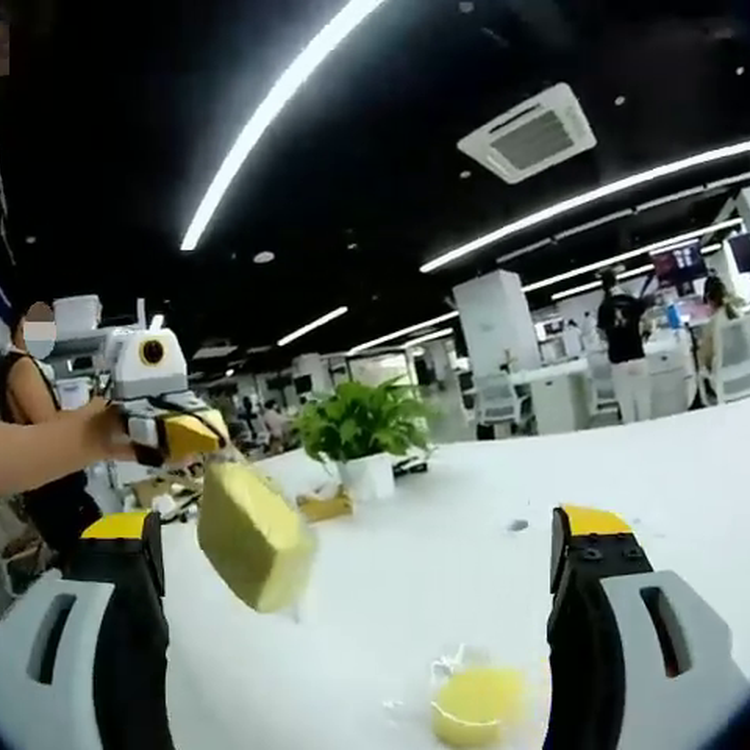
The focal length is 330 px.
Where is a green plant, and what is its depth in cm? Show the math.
Location: (364, 421)
Edge pixels: (297, 428), (429, 411)
Span in pixels = √((429 - 297)² + (428 - 411)²) = 133 px
True span ≈ 35.6 cm
Distance = focal length · true span / span in pixels = 330 · 35.6 / 133 = 88.3 cm
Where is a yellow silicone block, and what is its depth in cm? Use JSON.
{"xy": [253, 538], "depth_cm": 16.1}
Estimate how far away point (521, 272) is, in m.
5.59
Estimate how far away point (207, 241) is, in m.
2.90
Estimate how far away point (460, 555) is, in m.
0.45
